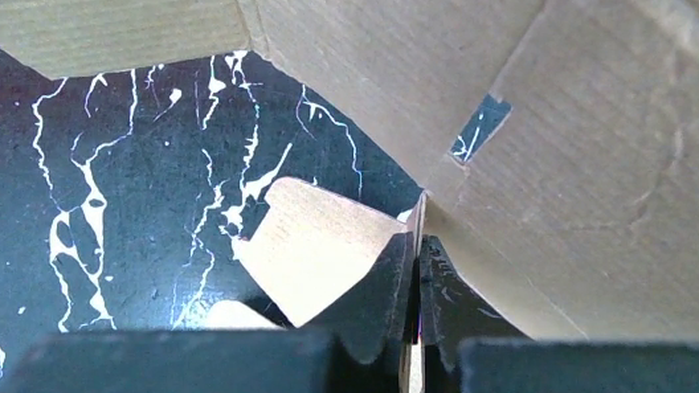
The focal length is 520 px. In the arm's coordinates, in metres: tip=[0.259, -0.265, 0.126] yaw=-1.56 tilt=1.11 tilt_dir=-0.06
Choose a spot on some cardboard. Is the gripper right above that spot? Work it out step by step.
Cardboard: at (653, 196)
Where the gripper would land: (384, 273)
Gap right in the picture ≈ 0.026 m
Gap up in the picture ≈ 0.001 m
Picture right, in the arm's axes = (cos(yaw), sin(yaw)) = (cos(-1.56), sin(-1.56)) = (0.011, -1.000)
Picture up, in the arm's axes = (-sin(yaw), cos(yaw)) = (1.000, 0.011)
Move = gap right × picture right + gap up × picture up = 0.026 × (0.011, -1.000) + 0.001 × (1.000, 0.011) = (0.001, -0.026) m
Goal = tip + move = (0.259, -0.265) + (0.001, -0.026) = (0.260, -0.291) m
Length of the move = √(0.001² + (-0.026)²) = 0.026 m
Lined up (within 0.02 m)? 0.026 ≥ 0.02, so no
